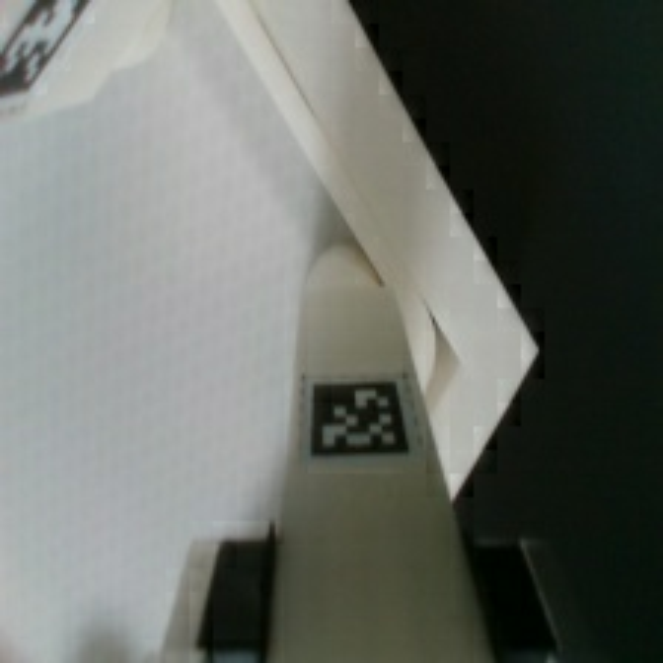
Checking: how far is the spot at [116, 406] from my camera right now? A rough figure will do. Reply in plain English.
Relative to the camera, the spot at [116, 406] sits at a depth of 187 mm.
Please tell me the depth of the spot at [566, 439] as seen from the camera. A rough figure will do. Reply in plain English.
The spot at [566, 439] is at a depth of 206 mm.
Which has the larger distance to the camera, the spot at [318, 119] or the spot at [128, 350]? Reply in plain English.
Given the spot at [318, 119] and the spot at [128, 350], the farther one from the lens is the spot at [128, 350].
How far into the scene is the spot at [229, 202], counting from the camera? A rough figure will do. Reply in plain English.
The camera sees the spot at [229, 202] at a depth of 176 mm.
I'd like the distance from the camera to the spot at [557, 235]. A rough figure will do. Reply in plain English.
The estimated depth of the spot at [557, 235] from the camera is 189 mm.
